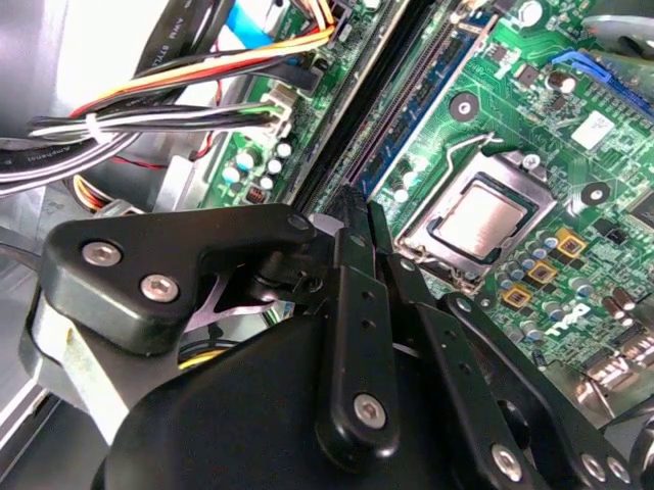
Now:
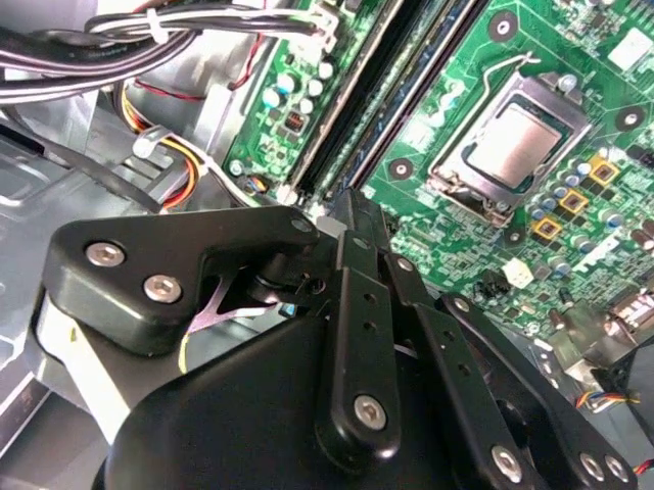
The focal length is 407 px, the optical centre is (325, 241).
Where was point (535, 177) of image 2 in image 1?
[503, 249]
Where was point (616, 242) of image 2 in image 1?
[588, 308]
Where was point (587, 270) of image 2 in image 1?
[559, 333]
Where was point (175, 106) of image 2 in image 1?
[138, 172]
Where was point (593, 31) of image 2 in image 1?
[554, 112]
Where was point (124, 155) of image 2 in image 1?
hidden
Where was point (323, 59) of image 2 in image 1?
[280, 140]
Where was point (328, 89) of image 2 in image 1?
[288, 166]
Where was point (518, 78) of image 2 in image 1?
[481, 156]
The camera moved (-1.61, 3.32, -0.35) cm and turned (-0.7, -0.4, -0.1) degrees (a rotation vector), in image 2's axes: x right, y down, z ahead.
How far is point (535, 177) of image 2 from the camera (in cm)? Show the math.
Match in image 1: (503, 249)
Lens distortion: small
Without the rotation = (503, 249) rotated by (0.7, 0.4, 0.1) degrees = (506, 244)
Shift in y = 244 - 177 = 67 px
Pixels from centre = 244 - 241 = 3 px
Depth = (focal length * move down - pixels from centre * move ahead) / shift = (407 * 3.32 - 3 * (-0.35)) / 67 = (1351.24 - (-1.05)) / 67 = 1352.29 / 67 = 20.2 cm
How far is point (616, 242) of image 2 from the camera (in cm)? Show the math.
Match in image 1: (588, 308)
Lens distortion: small
Without the rotation = (588, 308) rotated by (0.7, 0.4, 0.1) degrees = (591, 304)
Shift in y = 304 - 242 = 62 px
Pixels from centre = 304 - 241 = 63 px
Depth = (focal length * move down - pixels from centre * move ahead) / shift = (407 * 3.32 - 63 * (-0.35)) / 62 = (1351.24 - (-22.05)) / 62 = 1373.29 / 62 = 22.1 cm
